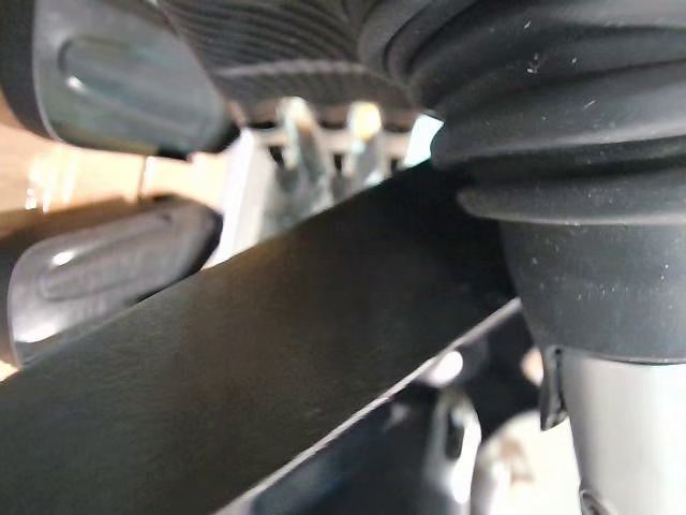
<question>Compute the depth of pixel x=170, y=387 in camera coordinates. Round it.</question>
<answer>4 in</answer>
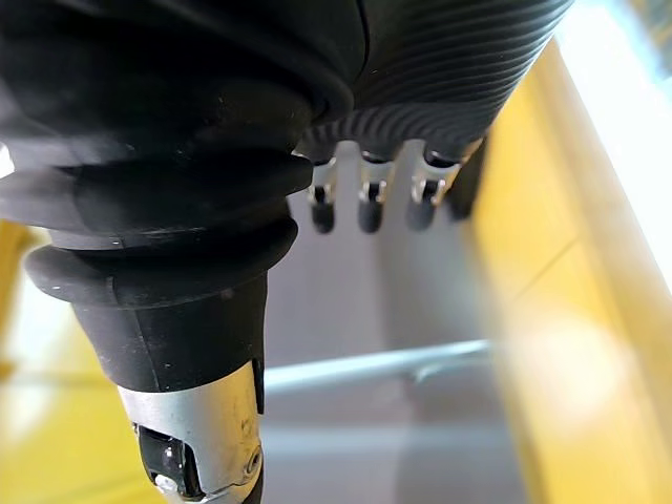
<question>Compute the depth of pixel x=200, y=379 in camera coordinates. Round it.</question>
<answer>3 in</answer>
